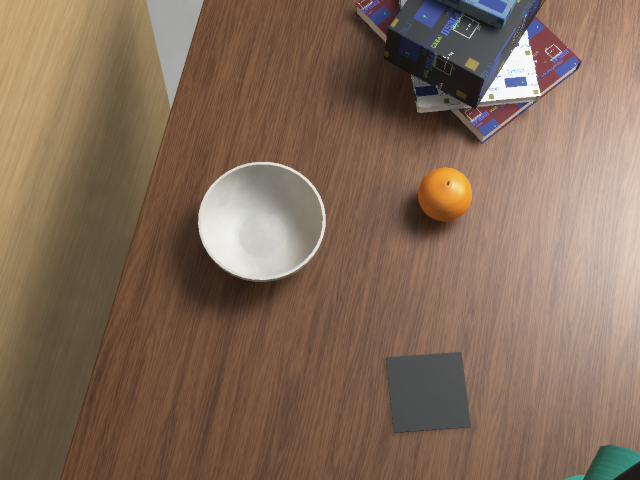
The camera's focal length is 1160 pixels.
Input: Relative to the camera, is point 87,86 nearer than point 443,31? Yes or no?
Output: no
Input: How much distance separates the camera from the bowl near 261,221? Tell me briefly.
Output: The depth is 1.30 m.
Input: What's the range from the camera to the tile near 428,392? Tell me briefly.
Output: The tile near 428,392 sits about 1.24 m away.
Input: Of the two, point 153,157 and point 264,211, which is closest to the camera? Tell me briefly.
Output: That would be point 264,211.
